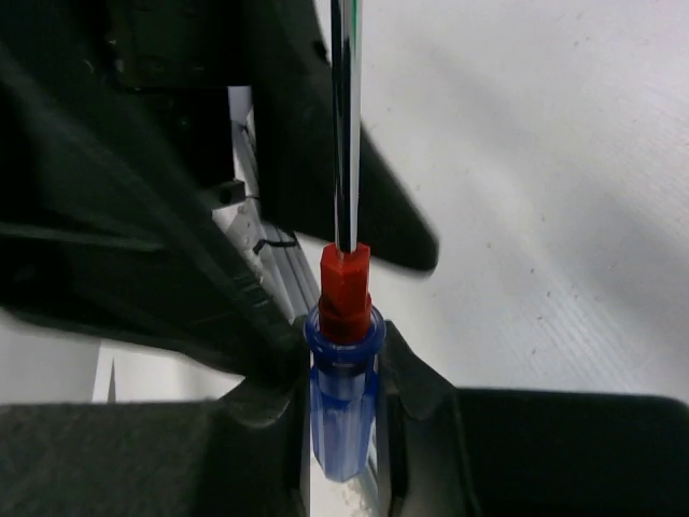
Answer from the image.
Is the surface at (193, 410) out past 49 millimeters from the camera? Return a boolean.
False
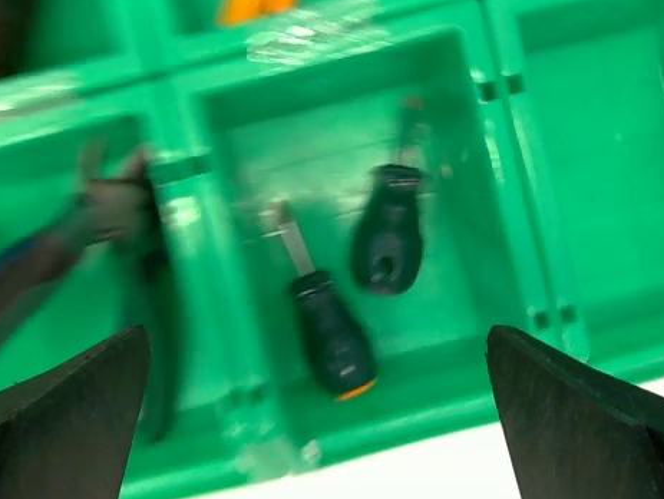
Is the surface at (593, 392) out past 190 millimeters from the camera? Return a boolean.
False
